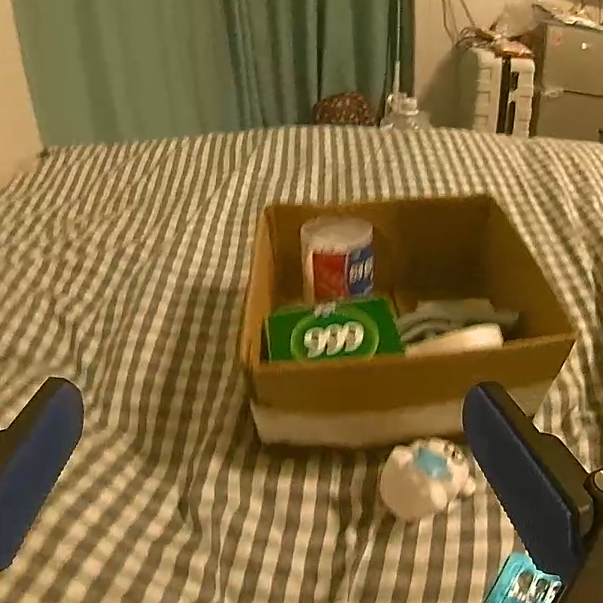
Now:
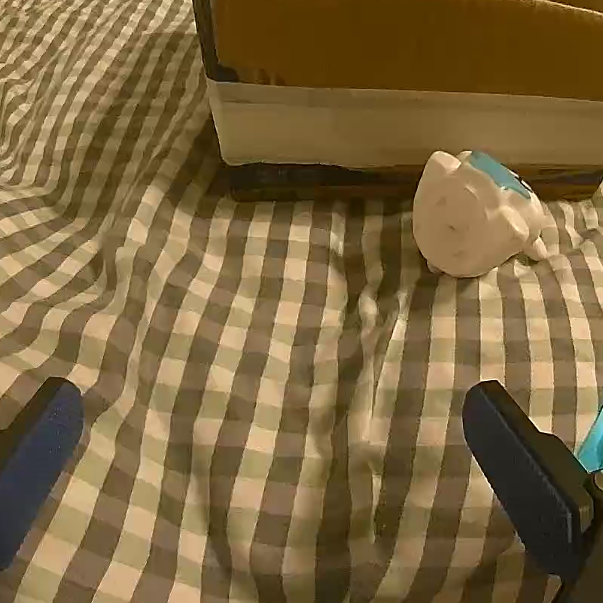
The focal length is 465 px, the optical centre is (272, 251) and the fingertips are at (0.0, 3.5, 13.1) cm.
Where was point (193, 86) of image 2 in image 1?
[232, 352]
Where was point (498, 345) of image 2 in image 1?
[425, 562]
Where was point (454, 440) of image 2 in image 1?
out of view
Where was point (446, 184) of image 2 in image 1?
[398, 473]
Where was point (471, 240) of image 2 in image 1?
[412, 503]
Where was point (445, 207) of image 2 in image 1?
[398, 484]
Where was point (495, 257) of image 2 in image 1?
[426, 513]
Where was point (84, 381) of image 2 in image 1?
[193, 590]
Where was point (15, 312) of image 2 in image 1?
[142, 547]
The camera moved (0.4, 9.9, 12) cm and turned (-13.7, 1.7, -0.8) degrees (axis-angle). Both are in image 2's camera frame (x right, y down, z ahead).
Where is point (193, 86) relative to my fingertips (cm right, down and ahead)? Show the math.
Same point in image 1: (232, 352)
Lens distortion: too large to triangulate
Depth by eye ≈ 28.6 cm
Right of the camera ≈ -5.1 cm
Down from the camera ≈ -10.7 cm
Offset = (right, down, depth) − fingertips = (-5.1, -10.7, 28.6) − (0.0, 3.5, 13.1) = (-5.1, -14.2, 15.5) cm
Between the fingers? no
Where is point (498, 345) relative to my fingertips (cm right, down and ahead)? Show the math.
Same point in image 1: (425, 562)
Lens distortion: too large to triangulate
Depth by eye ≈ 15.0 cm
Right of the camera ≈ 8.1 cm
Down from the camera ≈ 3.4 cm
Offset = (right, down, depth) − fingertips = (8.1, 3.4, 15.0) − (0.0, 3.5, 13.1) = (8.1, -0.1, 1.9) cm
Between the fingers? no
